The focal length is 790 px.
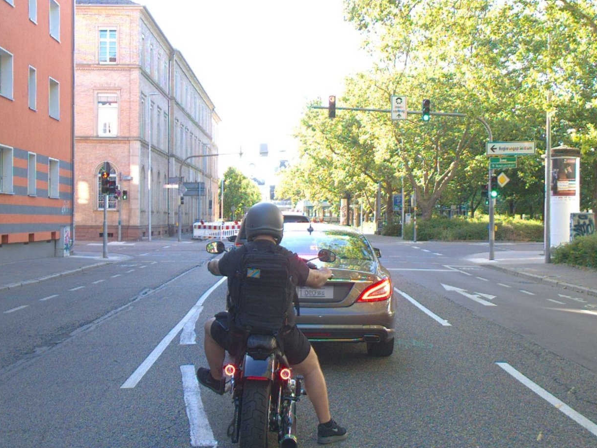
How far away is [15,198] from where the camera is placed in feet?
80.9

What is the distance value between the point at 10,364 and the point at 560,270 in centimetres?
1808

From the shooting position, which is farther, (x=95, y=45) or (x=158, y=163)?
(x=158, y=163)

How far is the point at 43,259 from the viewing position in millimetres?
27234

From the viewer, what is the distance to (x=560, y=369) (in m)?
8.17

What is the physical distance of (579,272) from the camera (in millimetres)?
21806

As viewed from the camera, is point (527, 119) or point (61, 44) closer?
point (61, 44)

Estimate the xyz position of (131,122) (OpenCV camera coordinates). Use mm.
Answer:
(-10159, -5885, 48091)

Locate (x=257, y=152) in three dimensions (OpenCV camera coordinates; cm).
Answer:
(-264, -449, 5181)

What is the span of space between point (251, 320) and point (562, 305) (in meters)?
11.0

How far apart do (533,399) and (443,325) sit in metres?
4.60

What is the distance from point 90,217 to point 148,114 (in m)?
7.68

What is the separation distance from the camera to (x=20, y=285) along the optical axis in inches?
718

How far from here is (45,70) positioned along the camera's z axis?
27576 mm

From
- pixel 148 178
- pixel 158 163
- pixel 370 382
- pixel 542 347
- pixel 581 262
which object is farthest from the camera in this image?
pixel 158 163

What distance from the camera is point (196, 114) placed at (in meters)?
76.3

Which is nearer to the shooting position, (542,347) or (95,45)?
(542,347)

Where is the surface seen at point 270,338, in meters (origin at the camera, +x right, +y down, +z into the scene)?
(-0.17, 0.66, 4.82)

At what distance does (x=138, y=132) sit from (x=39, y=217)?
21700 mm

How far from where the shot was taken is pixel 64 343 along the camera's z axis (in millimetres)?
10052

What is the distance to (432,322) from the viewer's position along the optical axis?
1163 centimetres

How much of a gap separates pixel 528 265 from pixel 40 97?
56.4ft

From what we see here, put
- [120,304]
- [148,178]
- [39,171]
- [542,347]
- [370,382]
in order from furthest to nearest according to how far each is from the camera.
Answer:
[148,178]
[39,171]
[120,304]
[542,347]
[370,382]
